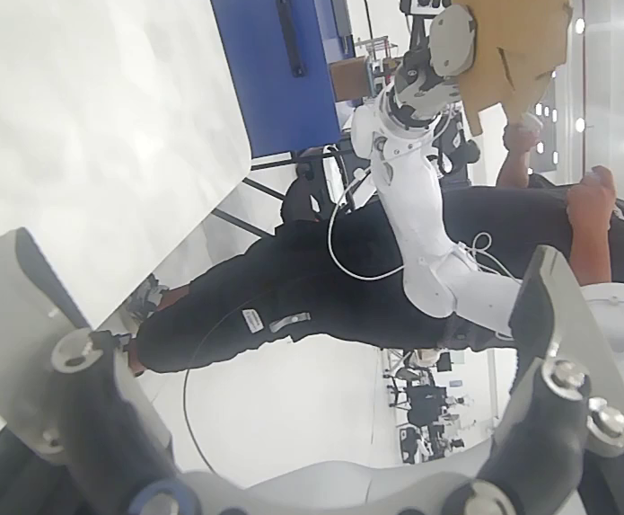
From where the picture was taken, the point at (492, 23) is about 30.9 centimetres away.
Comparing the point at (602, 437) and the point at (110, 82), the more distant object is the point at (110, 82).
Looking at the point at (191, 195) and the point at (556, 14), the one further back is the point at (191, 195).
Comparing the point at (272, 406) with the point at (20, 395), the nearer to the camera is the point at (20, 395).
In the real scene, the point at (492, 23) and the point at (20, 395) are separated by 36.1 centimetres, point to point.
